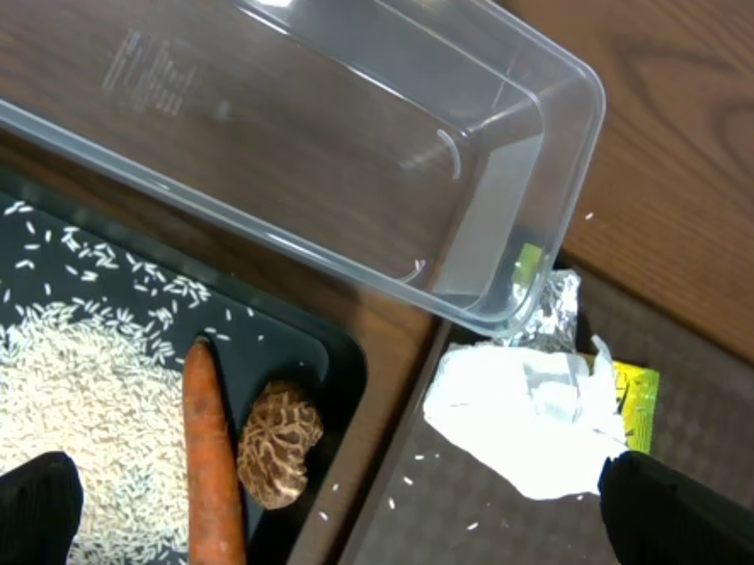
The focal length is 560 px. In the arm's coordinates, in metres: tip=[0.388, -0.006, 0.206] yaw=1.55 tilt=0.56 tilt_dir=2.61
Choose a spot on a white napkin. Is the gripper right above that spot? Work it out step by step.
White napkin: pixel (519, 404)
Spot straight below the gripper: (227, 360)
Offset right in the image ≈ 0.157 m
Offset up in the image ≈ -0.025 m
Image right, in the arm's axes = (cos(yaw), sin(yaw)) = (cos(1.55), sin(1.55)) = (0.021, 1.000)
Image up, in the arm's axes = (-sin(yaw), cos(yaw)) = (-1.000, 0.021)
Move = offset right × image right + offset up × image up = 0.157 × (0.021, 1.000) + (-0.025) × (-1.000, 0.021) = (0.028, 0.156) m
Target = tip + move = (0.388, -0.006) + (0.028, 0.156) = (0.416, 0.150) m
Distance to move = √(0.028² + 0.156²) = 0.158 m
Lined up (within 0.02 m)? 0.158 ≥ 0.02, so no
